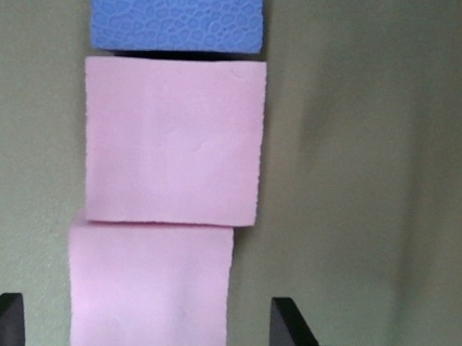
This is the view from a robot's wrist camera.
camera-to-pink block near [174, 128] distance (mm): 148
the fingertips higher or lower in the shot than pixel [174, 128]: lower
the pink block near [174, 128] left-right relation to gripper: right
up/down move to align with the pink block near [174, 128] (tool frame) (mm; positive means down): -75
